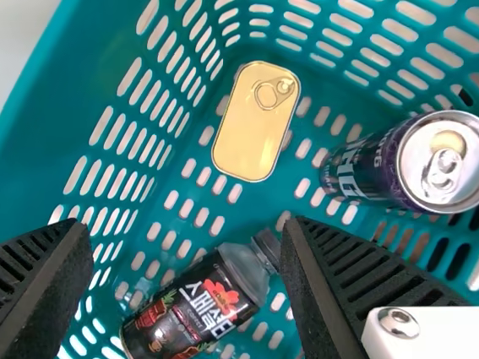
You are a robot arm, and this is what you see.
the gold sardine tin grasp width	5.5cm
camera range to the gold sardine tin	28.1cm
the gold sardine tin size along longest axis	10.0cm
